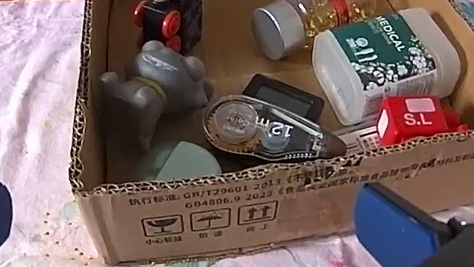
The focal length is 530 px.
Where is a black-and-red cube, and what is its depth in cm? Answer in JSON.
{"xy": [167, 18], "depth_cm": 35.0}
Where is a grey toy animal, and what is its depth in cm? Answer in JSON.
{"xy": [163, 79], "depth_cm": 31.4}
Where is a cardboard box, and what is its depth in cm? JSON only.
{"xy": [266, 204], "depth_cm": 25.4}
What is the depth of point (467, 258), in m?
0.077
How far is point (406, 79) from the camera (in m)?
0.305
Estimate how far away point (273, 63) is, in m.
0.382
